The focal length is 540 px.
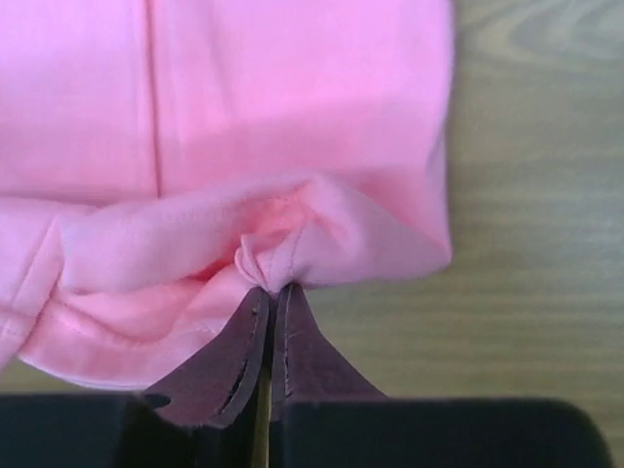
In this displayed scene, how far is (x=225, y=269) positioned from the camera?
174mm

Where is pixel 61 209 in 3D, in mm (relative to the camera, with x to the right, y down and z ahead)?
(-87, -9, 185)

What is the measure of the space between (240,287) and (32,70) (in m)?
0.147

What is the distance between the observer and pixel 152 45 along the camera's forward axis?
0.215m

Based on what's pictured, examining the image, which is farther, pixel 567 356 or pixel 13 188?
pixel 13 188

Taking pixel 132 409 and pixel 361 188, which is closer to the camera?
pixel 132 409

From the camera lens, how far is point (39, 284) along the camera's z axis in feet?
0.585

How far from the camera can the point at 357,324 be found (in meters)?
0.226

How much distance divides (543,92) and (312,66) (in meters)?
0.083

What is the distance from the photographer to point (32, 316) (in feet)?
0.587

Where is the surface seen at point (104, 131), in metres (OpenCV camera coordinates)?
(-0.087, -0.043, 0.225)

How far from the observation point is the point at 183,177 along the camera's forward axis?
0.735 feet

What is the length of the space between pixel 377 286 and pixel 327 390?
142 millimetres

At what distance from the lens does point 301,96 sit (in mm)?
207

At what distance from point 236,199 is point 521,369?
13.3 centimetres

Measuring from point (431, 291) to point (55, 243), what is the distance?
13.9 cm

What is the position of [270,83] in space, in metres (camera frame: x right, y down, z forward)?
(-0.016, -0.058, 0.208)

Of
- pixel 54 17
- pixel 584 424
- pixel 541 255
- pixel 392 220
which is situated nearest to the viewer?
pixel 584 424

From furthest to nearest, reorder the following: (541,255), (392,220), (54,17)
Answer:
1. (54,17)
2. (541,255)
3. (392,220)

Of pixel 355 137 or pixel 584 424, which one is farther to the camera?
pixel 355 137

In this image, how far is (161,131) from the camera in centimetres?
22.2

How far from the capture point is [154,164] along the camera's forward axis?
22.3cm

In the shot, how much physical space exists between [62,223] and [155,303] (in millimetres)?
41
